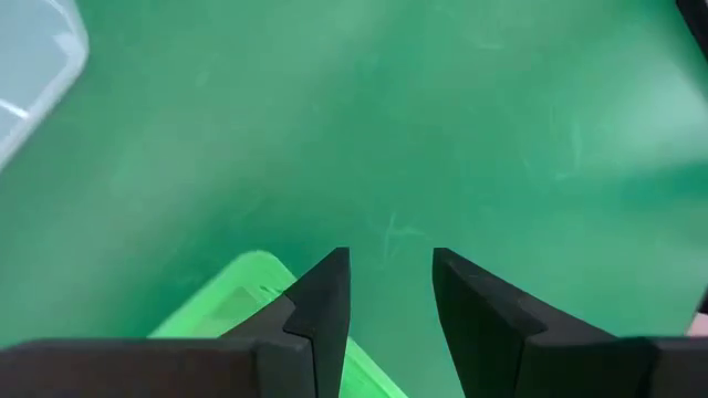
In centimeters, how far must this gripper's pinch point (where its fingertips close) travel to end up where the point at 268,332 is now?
5.7

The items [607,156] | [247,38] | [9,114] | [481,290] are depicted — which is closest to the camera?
[481,290]

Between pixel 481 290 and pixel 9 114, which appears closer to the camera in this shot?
pixel 481 290

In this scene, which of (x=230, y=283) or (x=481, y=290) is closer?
(x=481, y=290)

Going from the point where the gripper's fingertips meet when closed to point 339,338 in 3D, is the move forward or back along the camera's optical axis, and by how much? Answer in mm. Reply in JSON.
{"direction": "back", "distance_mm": 24}

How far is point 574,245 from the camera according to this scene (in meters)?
0.240

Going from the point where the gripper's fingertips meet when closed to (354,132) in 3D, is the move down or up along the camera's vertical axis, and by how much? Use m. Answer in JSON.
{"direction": "up", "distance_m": 0.055}

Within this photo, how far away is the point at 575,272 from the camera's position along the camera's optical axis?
0.240 metres

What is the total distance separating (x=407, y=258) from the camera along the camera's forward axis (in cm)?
19.2

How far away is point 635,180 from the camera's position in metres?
0.268

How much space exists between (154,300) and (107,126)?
0.073 meters

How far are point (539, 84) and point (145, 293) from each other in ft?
0.823

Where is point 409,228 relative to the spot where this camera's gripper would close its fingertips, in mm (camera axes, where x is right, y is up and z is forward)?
(18, 5, 84)

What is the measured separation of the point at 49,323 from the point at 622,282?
13.16 inches

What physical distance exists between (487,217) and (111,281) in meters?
0.191

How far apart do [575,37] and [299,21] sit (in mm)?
198

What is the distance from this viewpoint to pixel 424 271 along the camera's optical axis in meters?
0.196

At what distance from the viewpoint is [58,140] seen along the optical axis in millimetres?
136

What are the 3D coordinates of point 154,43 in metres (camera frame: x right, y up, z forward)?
(-0.086, 0.067, 0.150)

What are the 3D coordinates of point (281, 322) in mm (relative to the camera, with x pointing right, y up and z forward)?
(-13, -21, 62)

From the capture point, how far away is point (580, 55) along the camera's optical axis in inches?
9.79

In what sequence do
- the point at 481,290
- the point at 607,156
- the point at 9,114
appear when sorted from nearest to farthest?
the point at 481,290
the point at 9,114
the point at 607,156

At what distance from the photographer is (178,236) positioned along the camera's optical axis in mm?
151

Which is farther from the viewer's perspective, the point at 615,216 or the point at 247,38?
the point at 615,216

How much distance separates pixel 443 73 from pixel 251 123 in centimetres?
11.1

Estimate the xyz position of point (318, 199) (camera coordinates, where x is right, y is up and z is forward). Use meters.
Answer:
(-0.019, 0.001, 0.174)

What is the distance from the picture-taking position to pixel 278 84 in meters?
0.169
